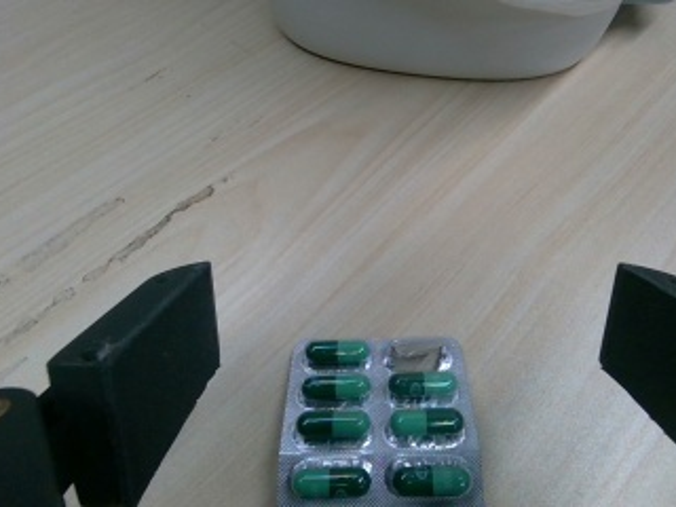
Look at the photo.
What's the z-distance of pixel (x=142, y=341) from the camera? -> Somewhere near 7.2 cm.
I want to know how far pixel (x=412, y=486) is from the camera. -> 12.4 cm, roughly.
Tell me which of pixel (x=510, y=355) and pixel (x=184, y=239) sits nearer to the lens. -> The nearer one is pixel (x=510, y=355).
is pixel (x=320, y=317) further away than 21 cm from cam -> Nope
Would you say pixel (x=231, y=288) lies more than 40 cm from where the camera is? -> Nope
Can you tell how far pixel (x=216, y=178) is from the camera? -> Pixel (x=216, y=178) sits about 20.1 cm away.
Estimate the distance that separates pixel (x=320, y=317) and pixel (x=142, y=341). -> Estimated: 9.6 cm.
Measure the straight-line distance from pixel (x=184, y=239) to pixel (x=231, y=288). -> The distance is about 3.0 cm.
